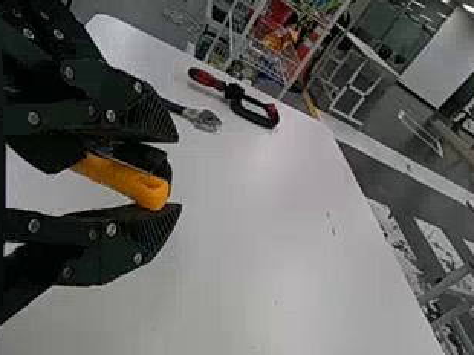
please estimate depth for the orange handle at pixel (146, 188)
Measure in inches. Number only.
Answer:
6.7
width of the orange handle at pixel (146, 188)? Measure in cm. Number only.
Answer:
1.3
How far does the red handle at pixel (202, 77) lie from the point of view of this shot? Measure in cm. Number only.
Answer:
63.3
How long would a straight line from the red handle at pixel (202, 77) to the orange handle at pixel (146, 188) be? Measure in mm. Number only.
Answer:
505
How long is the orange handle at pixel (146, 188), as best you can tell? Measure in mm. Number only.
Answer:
46
